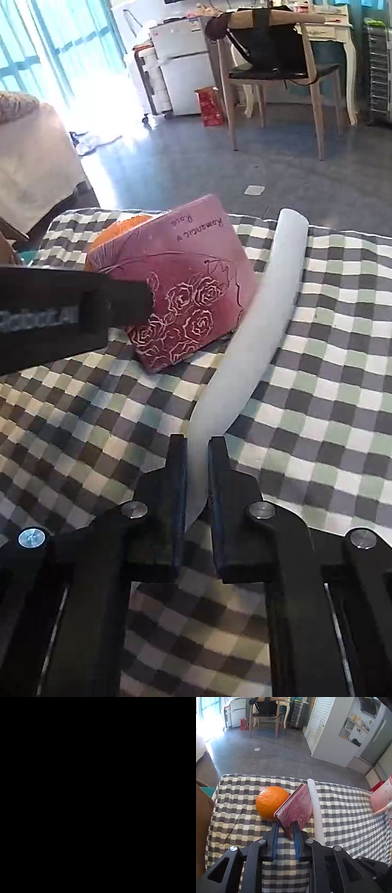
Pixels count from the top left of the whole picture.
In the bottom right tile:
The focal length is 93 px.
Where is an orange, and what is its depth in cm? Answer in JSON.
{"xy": [271, 805], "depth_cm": 12.7}
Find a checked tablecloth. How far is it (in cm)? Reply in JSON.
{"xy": [345, 811], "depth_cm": 18.2}
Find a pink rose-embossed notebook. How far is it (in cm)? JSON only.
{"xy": [296, 808], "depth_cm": 12.8}
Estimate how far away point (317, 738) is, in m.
0.93
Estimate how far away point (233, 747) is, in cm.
106.5
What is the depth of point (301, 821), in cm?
14.1
